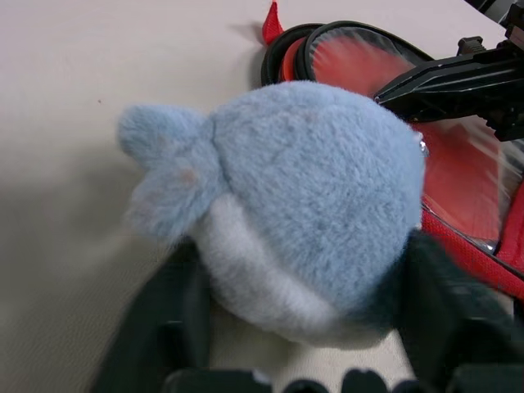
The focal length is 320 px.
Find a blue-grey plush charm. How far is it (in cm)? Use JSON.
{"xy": [312, 205], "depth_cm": 7.2}
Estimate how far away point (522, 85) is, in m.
0.158
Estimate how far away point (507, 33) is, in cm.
16.4
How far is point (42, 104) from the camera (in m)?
0.118
